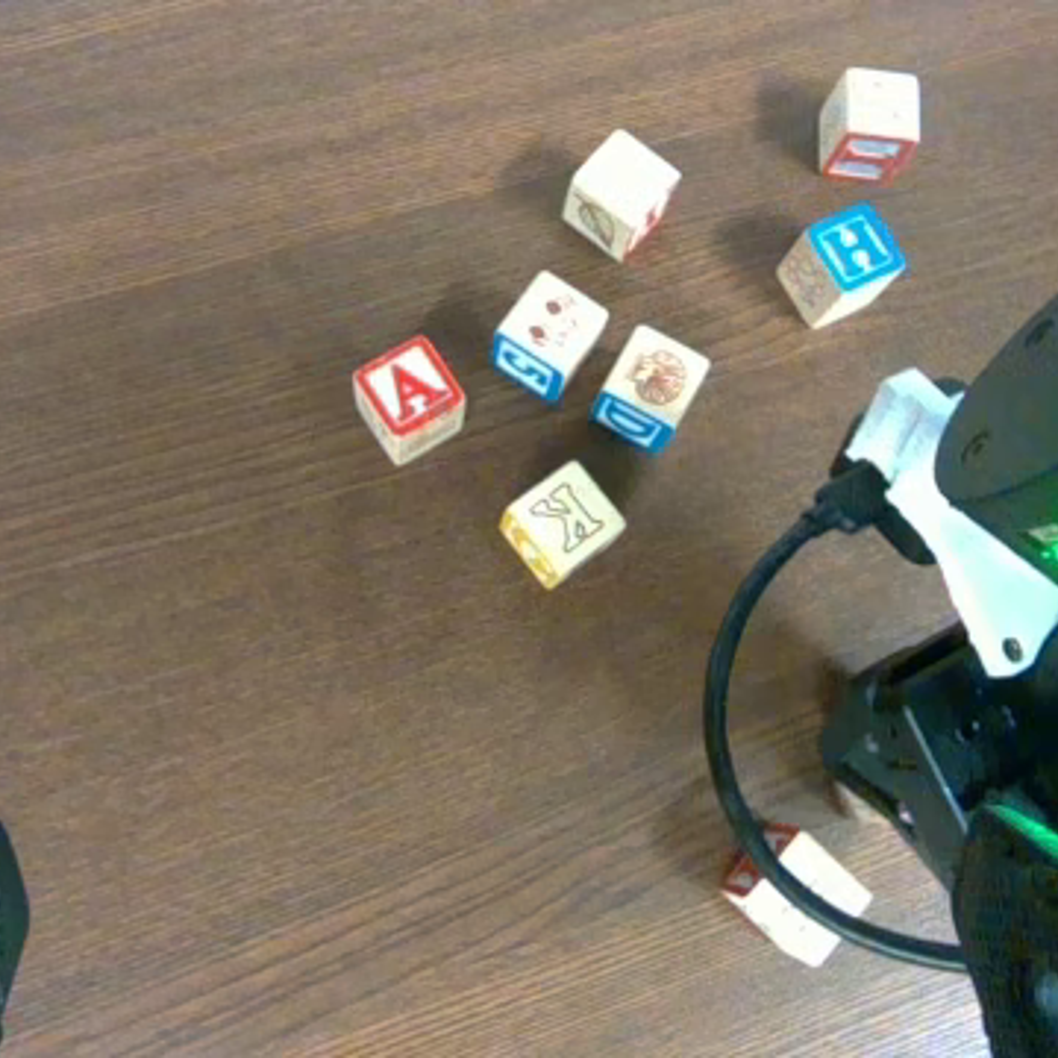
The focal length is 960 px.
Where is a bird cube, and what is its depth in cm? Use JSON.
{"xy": [627, 177], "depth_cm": 36.8}
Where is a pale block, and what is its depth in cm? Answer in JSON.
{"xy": [562, 524], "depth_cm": 32.9}
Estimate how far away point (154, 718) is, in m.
0.33
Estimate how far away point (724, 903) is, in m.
0.33
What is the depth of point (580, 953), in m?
0.32
